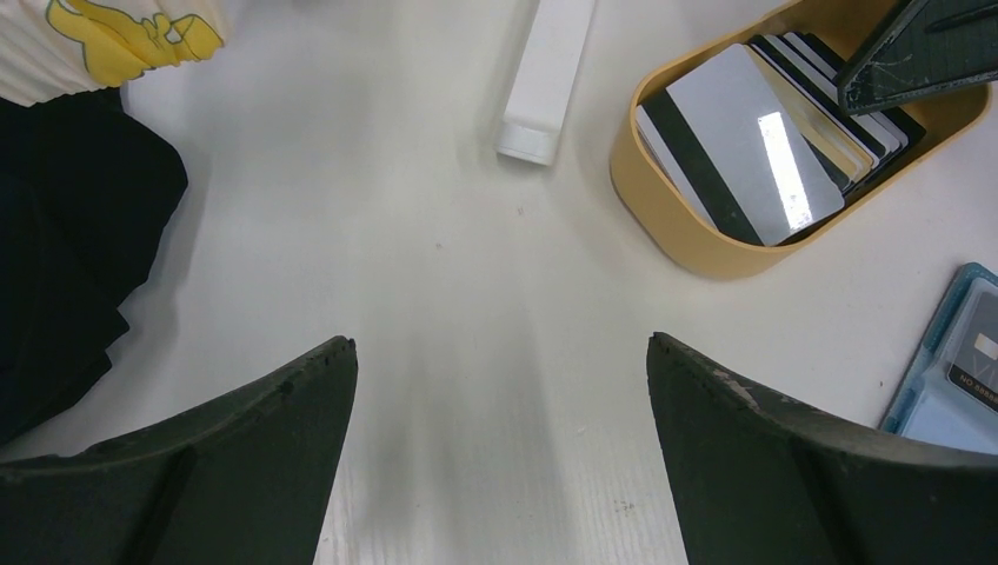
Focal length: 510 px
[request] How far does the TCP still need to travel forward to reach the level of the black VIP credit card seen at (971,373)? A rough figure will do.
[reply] Around 3 centimetres to go.
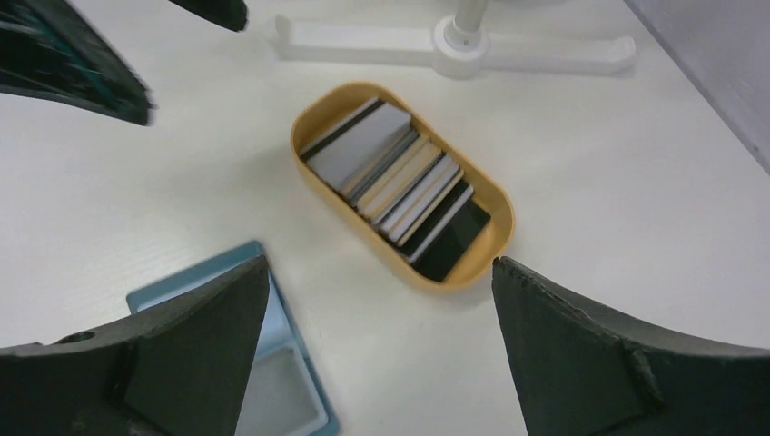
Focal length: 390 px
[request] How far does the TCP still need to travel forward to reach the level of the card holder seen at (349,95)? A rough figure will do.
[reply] Around 21 centimetres to go.
